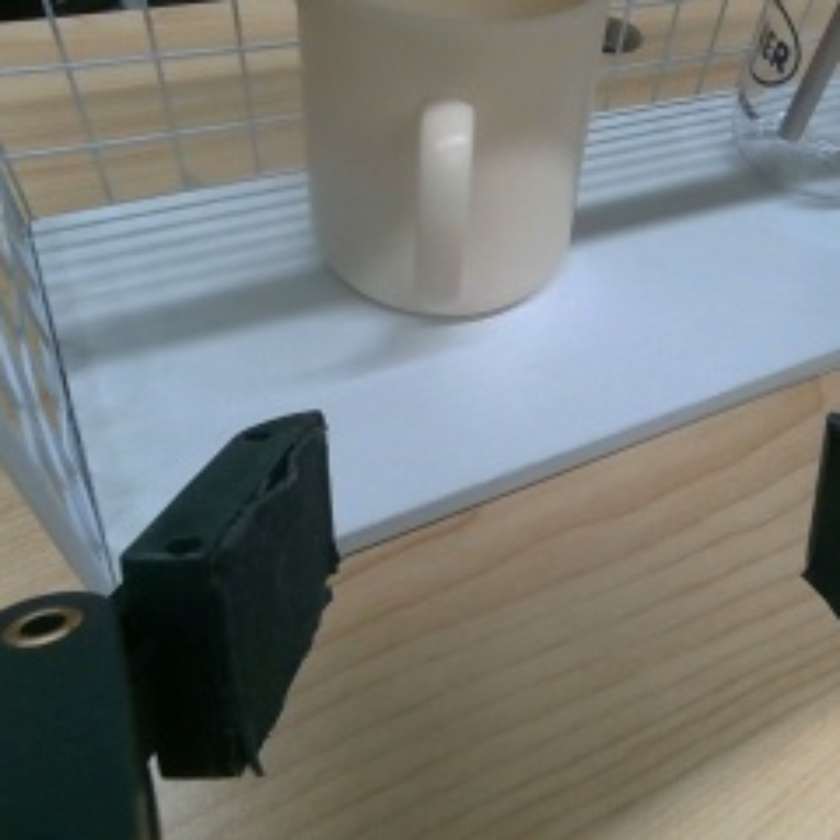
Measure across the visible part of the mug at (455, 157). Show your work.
Real size ~ 7.5 cm
Edge pixels: (309, 157), (579, 157)
Size in pixels = 579 - 309 = 270 px
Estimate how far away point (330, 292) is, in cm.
24.1
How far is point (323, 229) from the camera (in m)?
0.229
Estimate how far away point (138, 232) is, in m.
0.248
